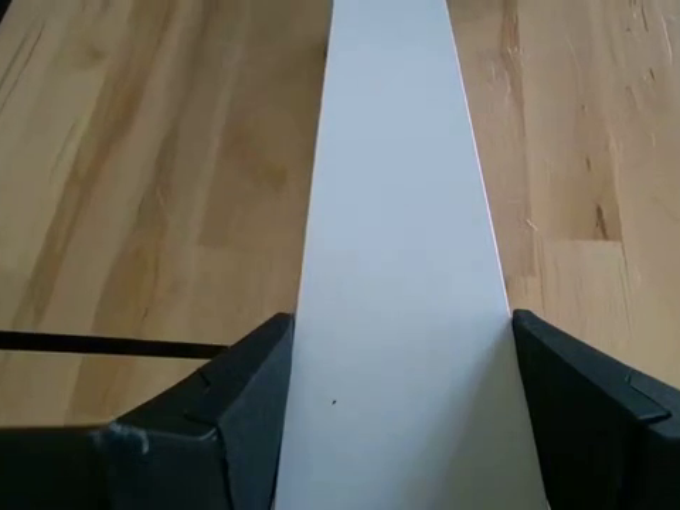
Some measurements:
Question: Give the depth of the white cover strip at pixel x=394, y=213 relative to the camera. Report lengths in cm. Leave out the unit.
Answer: 11.5

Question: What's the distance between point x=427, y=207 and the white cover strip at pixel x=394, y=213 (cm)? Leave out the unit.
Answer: 0.9

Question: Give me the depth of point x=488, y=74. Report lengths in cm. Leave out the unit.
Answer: 26.9

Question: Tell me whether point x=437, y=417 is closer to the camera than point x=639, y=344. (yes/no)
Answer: yes

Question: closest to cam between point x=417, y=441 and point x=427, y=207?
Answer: point x=417, y=441

